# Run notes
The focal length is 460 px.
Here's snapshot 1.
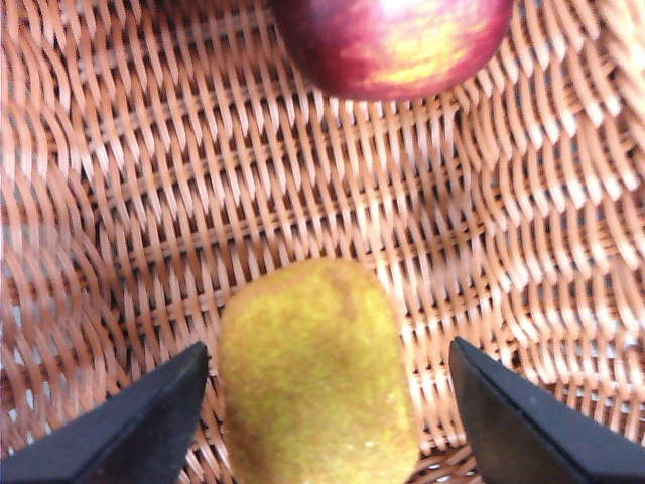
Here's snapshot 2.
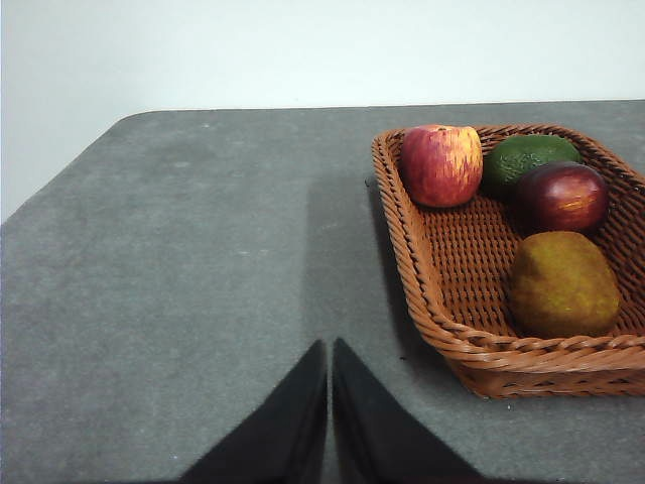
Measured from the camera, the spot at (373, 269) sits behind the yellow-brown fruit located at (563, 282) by 10.3 centimeters.
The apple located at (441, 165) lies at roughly 37.0 centimeters from the camera.
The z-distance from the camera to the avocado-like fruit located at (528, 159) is 38.4 centimeters.
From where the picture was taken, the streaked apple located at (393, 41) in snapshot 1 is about 11.6 centimeters away.
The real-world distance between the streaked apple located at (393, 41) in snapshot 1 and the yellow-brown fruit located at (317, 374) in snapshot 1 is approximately 8.5 centimeters.
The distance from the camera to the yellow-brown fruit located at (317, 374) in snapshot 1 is 11.1 centimeters.
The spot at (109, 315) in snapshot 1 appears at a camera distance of 15.3 centimeters.
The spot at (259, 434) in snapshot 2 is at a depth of 7.8 centimeters.
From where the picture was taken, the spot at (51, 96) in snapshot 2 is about 67.9 centimeters away.
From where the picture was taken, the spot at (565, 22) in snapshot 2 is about 66.4 centimeters away.
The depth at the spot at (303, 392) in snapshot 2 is 9.3 centimeters.
